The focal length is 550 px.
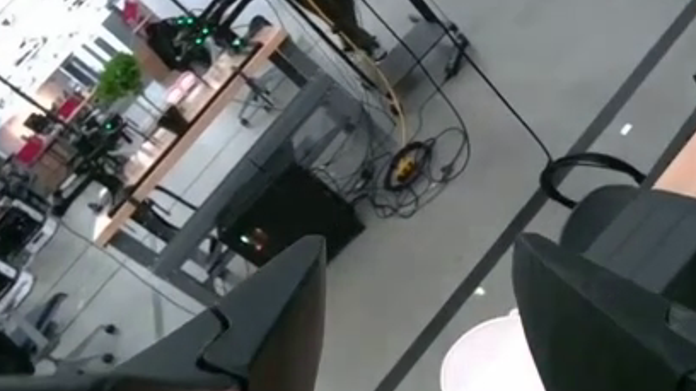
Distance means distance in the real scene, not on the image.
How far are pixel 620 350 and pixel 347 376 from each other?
2040 millimetres

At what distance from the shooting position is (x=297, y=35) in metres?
2.761

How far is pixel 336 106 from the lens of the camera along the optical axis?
105.78 inches

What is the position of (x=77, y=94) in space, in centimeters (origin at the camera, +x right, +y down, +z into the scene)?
(-144.6, -54.0, 295.2)

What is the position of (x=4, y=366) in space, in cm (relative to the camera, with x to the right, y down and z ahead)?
(-196.8, 97.3, 327.1)

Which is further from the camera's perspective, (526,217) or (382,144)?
(382,144)

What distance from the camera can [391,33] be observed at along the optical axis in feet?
10.210

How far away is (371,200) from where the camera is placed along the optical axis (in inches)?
103.11

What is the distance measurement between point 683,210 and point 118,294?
451.5 cm

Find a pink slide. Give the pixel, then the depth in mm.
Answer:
(497,362), 358 mm

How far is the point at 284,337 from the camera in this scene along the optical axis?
0.248ft

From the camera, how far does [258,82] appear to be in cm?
263.1

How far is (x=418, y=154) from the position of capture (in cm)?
252.8

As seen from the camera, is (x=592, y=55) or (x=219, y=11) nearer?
(x=592, y=55)

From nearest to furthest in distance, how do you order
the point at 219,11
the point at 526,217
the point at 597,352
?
1. the point at 597,352
2. the point at 526,217
3. the point at 219,11

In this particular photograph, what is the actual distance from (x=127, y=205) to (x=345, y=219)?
3.060 feet

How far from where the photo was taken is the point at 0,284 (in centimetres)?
421.8

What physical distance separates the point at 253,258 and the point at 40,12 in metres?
1.706
